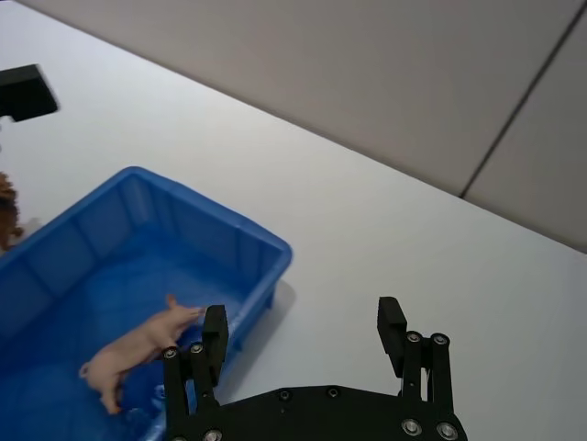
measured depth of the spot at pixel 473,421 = 286 mm
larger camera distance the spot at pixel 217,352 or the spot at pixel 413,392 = the spot at pixel 217,352
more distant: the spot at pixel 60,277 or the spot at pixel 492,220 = the spot at pixel 492,220
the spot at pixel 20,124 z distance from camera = 469 mm
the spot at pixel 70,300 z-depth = 313 mm
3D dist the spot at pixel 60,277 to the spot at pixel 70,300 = 24 mm
